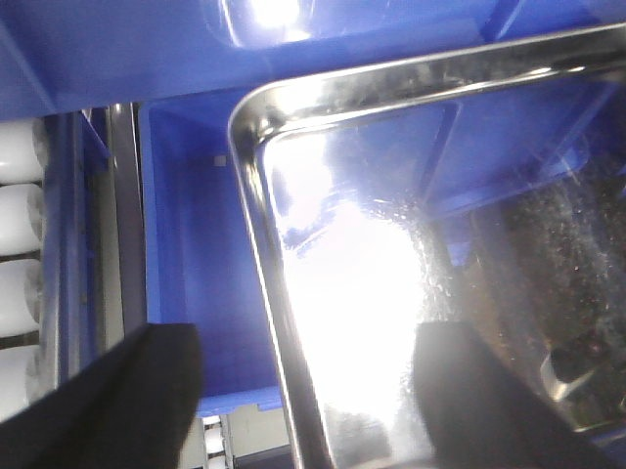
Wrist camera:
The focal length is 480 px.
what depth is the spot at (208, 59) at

25.0 centimetres

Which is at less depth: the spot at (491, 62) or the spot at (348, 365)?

the spot at (348, 365)

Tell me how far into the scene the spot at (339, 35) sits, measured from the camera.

25.8 centimetres

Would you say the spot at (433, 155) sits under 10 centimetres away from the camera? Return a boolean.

false

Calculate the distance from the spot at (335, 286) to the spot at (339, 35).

13.3 centimetres

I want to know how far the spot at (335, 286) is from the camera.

23.9 centimetres

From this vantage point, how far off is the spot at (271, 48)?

25.6 centimetres

